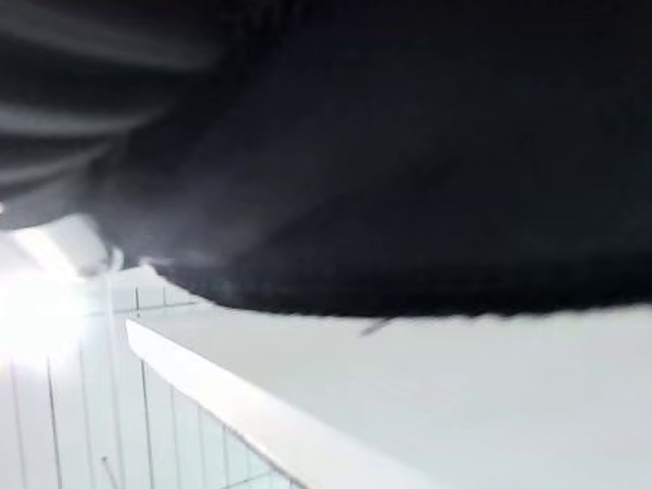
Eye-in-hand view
From the camera's point of view, is point (113, 235) or point (276, 185) farther away? Tell me briefly.
I'd go with point (113, 235).
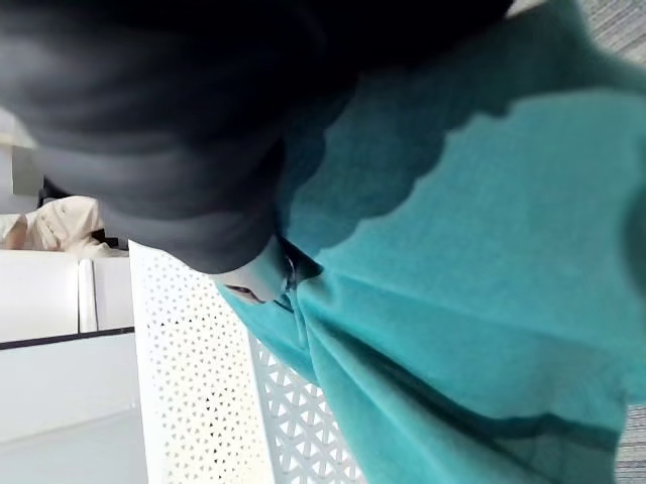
From the camera's point of view, is point (303, 306) or point (520, 243) farther away? Tell me briefly.
I'd go with point (303, 306).
